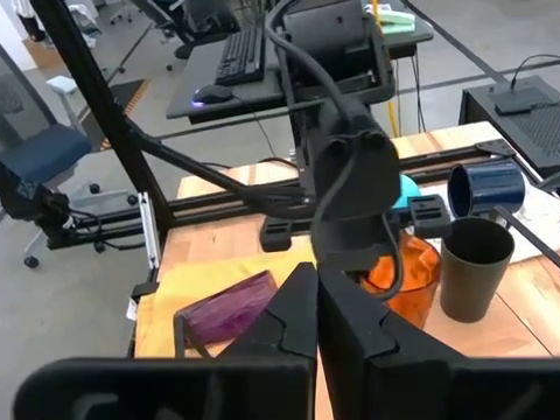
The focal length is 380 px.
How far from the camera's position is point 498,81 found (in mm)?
2676

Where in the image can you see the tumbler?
(410,274)

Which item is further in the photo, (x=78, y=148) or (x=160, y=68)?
(x=160, y=68)

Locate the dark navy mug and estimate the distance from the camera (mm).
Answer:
(492,186), 594 mm

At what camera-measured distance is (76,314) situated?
1765mm

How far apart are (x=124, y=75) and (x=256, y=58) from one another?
3.422 metres

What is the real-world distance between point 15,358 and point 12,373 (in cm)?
7.1

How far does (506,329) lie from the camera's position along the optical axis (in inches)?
19.01

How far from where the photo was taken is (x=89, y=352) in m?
1.593

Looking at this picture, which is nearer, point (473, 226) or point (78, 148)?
point (473, 226)

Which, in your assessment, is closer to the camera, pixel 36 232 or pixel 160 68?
pixel 36 232

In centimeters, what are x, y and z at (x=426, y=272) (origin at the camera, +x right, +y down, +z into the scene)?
(16.2, 6.9, 41.5)

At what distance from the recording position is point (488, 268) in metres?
0.408

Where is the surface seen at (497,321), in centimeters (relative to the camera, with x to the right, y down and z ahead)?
(28.8, 14.7, 49.3)

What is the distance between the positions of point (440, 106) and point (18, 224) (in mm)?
2879

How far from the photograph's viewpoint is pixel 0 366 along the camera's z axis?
1.624 m

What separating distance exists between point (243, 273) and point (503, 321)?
15.92 inches

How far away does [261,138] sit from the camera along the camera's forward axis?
8.565 ft

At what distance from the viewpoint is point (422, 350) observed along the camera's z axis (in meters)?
0.060
